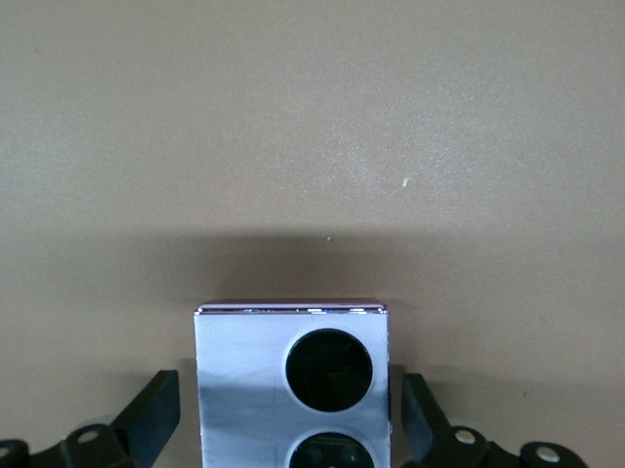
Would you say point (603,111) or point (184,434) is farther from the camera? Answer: point (184,434)
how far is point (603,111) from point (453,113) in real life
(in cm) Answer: 5.4
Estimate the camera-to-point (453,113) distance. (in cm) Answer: 14.2
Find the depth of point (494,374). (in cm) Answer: 14.8
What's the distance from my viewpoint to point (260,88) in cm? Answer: 14.7
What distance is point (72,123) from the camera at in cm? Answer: 15.3
